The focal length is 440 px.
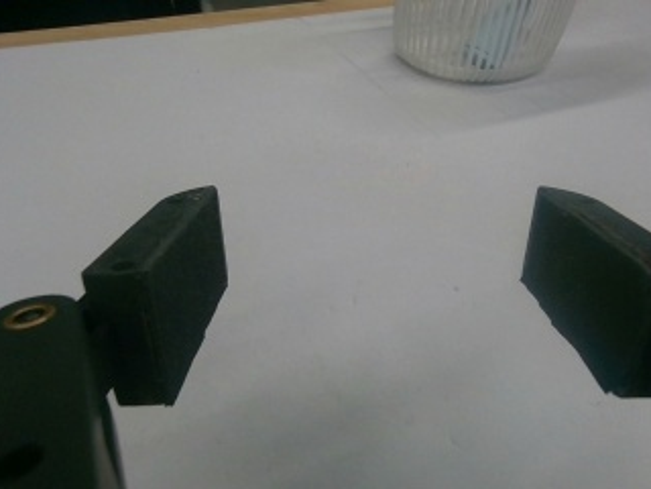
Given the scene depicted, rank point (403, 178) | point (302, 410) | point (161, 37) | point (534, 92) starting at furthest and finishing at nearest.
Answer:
point (161, 37) > point (534, 92) > point (403, 178) > point (302, 410)

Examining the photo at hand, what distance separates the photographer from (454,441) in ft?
0.448

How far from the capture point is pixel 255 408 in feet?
0.475

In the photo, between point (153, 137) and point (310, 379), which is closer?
point (310, 379)

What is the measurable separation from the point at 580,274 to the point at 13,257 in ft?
0.685

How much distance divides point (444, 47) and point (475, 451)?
25.9 centimetres

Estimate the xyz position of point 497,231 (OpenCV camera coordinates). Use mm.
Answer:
(82, -6, 204)

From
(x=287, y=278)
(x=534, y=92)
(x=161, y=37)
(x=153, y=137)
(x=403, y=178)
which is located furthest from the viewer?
(x=161, y=37)

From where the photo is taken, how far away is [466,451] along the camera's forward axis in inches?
5.28

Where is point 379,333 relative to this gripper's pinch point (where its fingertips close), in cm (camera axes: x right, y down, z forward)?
(0.9, 3.8, 5.8)

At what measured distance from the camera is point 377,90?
0.304 metres

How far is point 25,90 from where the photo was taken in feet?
0.965

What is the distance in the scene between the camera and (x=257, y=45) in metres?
0.358

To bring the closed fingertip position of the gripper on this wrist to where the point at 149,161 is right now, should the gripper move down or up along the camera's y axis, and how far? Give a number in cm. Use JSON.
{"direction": "up", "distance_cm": 3.9}

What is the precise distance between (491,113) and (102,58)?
0.281m

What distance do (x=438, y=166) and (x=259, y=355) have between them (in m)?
0.145

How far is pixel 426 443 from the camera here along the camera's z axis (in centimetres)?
13.6

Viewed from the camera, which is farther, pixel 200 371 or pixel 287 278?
pixel 287 278

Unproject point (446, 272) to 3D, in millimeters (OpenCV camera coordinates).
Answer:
(52, 12, 186)

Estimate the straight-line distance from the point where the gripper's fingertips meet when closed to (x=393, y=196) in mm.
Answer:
119

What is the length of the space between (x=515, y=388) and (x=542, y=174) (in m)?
0.137

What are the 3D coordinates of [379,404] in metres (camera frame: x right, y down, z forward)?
(0.018, 0.053, 0.145)

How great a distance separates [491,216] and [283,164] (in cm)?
11.2

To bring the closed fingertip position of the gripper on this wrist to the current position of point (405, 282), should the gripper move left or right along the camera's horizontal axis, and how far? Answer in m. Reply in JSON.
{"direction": "right", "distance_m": 0.022}

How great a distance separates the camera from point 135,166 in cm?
23.8

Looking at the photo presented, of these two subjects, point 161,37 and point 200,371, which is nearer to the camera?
point 200,371

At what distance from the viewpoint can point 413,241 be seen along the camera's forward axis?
20.0 centimetres
